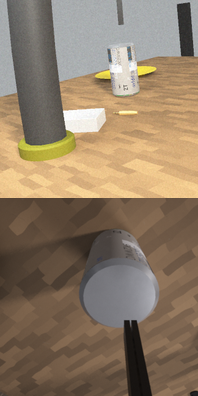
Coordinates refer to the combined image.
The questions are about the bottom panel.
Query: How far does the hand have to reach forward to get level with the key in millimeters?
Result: Roughly 179 mm.
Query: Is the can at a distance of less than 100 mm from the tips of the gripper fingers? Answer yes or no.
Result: Yes.
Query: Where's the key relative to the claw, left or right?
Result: Right.
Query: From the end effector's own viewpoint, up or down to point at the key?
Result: Down.
